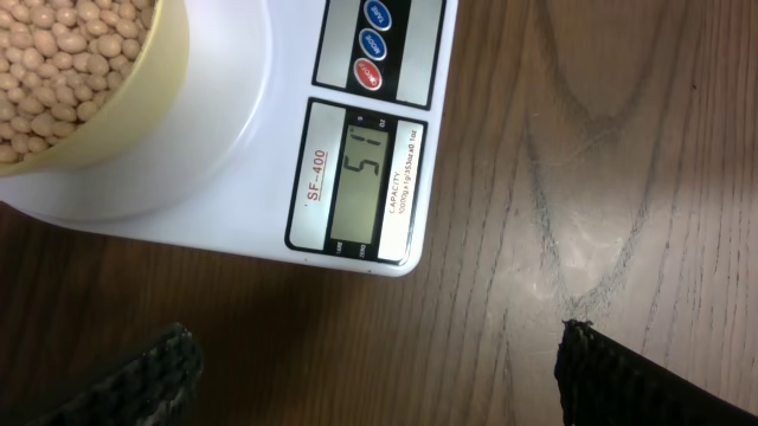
- Starting from the current fingertip position, how should the arm move in the gripper frame to reach the bowl at (165, 83)?
- left 2.7 inches / up 2.2 inches / forward 2.3 inches
- Starting from the current fingertip position, how should the arm move in the gripper frame to reach the scale at (261, 166)?
- left 2.0 inches / up 0.7 inches / forward 3.4 inches
